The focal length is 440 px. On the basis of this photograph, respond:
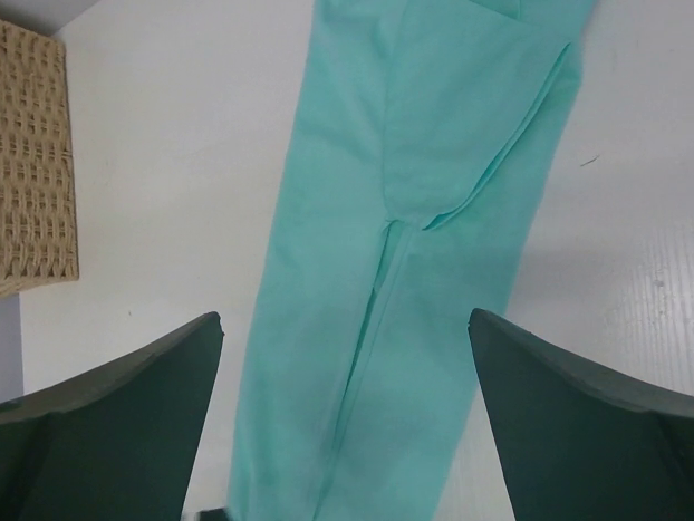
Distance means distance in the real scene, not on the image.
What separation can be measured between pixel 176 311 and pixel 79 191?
10.17 inches

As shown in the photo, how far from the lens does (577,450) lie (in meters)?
0.080

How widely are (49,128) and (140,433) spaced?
66.0 cm

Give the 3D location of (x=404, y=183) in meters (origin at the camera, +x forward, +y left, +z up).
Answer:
(0.369, -0.048, 0.064)

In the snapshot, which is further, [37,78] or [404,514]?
[37,78]

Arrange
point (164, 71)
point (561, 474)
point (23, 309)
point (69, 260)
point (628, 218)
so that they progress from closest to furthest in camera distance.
1. point (561, 474)
2. point (628, 218)
3. point (164, 71)
4. point (69, 260)
5. point (23, 309)

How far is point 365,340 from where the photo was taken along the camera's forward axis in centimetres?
38.5

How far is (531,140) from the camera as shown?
0.339m

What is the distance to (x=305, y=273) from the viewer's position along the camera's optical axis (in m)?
0.418

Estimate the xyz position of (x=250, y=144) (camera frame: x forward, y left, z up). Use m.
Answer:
(0.455, 0.101, 0.120)

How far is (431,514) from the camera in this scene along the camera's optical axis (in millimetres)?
348

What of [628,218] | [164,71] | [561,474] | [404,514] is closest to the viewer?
[561,474]

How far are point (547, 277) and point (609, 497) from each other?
0.954 feet

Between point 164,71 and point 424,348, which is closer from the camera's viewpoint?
point 424,348

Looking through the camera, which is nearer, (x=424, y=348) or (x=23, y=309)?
(x=424, y=348)

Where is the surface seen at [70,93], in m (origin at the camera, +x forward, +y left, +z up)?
(0.623, 0.395, 0.239)

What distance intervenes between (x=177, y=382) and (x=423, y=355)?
0.269 meters

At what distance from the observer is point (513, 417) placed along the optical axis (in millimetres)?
111

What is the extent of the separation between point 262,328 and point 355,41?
0.937 ft

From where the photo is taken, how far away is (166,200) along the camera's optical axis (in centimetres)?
51.6

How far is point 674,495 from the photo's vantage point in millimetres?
59

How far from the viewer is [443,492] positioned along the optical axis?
358mm

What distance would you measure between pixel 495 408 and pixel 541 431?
1.18 inches
